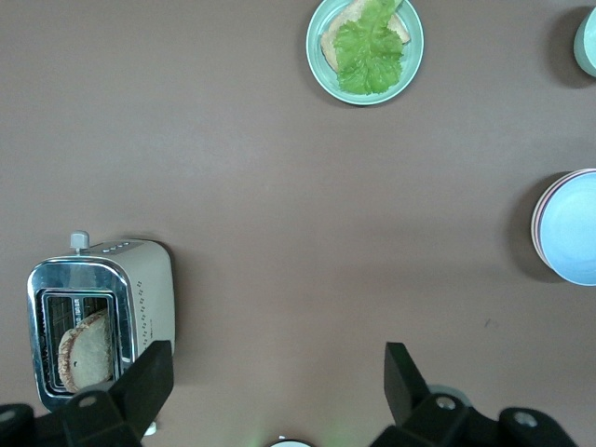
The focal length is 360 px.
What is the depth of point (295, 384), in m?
0.712
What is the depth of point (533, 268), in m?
0.679
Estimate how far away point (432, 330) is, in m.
0.695
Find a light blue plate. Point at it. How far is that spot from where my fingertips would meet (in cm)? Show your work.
Where the fingertips would meet: pixel (278, 364), depth ≈ 16.4 cm
Light blue plate: pixel (568, 223), depth ≈ 65.0 cm
Forward = object depth - fingertip depth = 65.0 - 16.4 = 48.6 cm
Right of the fingertips ≈ 49.7 cm
Down from the fingertips ≈ -6.9 cm
Total distance = sqrt(forward^2 + right^2 + down^2) = sqrt(48.6^2 + 49.7^2 + (-6.9)^2) = 69.9 cm
